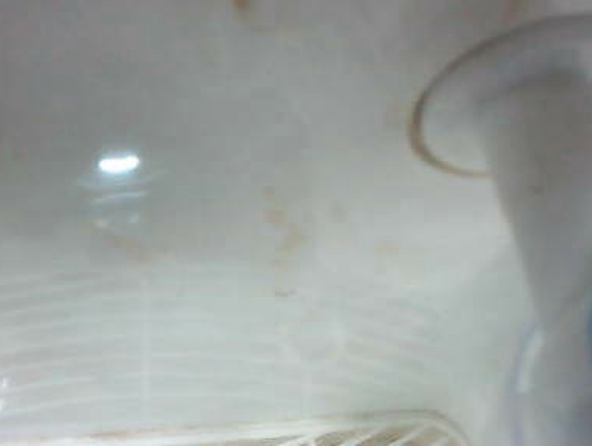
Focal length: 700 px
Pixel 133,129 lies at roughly nine centimetres from the camera.
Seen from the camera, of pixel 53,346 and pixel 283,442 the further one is pixel 283,442.
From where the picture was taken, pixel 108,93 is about nine centimetres away.
